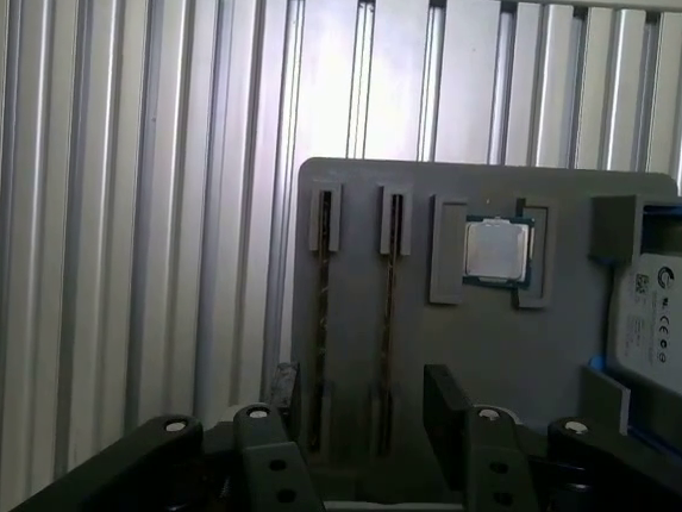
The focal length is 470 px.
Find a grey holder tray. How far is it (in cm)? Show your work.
Location: (517, 345)
Endpoints: (293, 327), (604, 341)
Span in the image = √((604 − 293)² + (341 − 327)²) = 311 px
Real span ≈ 17.0 cm
Depth = focal length × real span ÷ span in the image = 470 × 17.0 ÷ 311 = 25.7 cm
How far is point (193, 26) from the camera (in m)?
0.261
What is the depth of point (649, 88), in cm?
25.6
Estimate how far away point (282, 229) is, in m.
0.263
